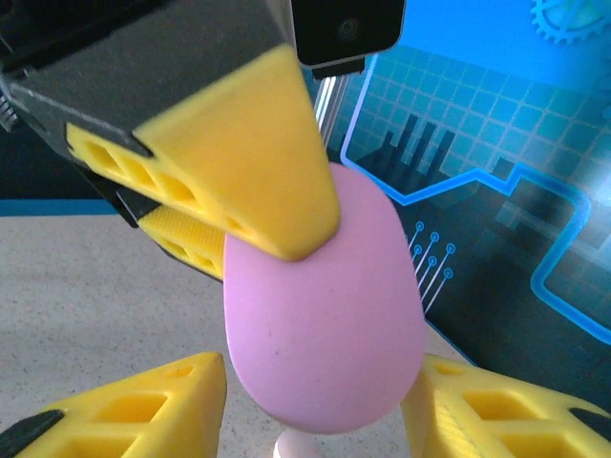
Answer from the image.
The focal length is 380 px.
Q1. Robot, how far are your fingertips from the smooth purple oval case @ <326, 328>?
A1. approx. 2.9 cm

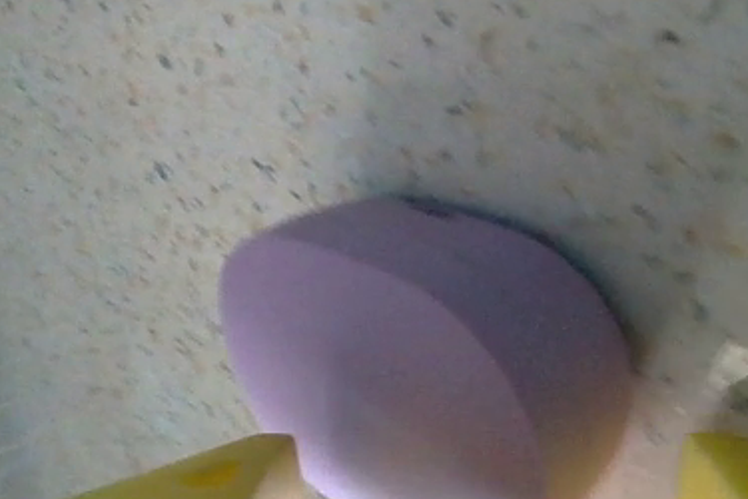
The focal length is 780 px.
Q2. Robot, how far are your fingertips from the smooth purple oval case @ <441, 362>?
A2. approx. 1.6 cm

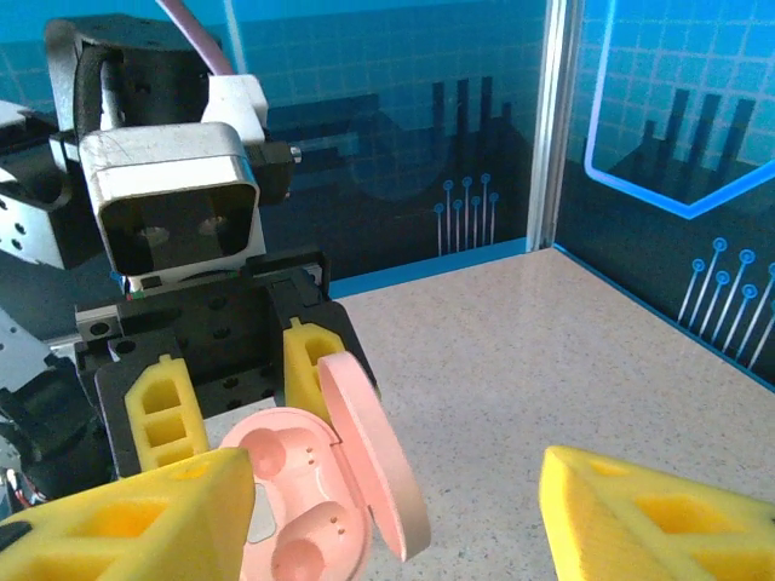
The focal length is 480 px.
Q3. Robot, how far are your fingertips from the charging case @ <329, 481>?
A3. approx. 5.6 cm

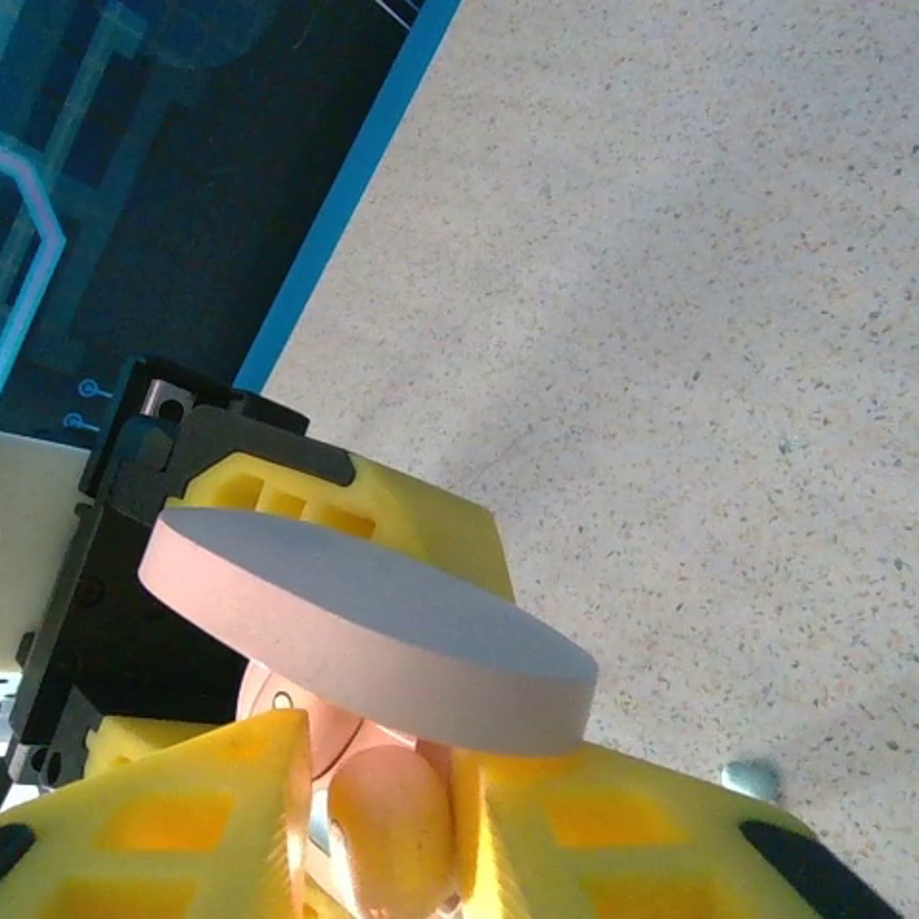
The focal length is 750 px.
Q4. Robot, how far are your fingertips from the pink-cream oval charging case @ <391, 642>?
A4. approx. 3.0 cm

